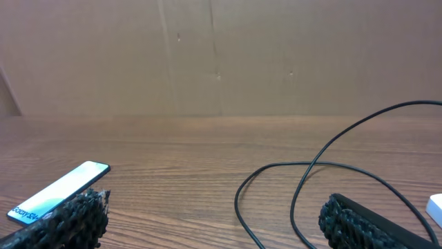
Question: Camera view: the charger at (x=301, y=183) left or right of the gripper?
Answer: right

Question: Tell me whether the jaws would still fall short of the charger at (x=301, y=183) once pushed 8.8 cm along their axis. Answer yes or no.
Answer: yes

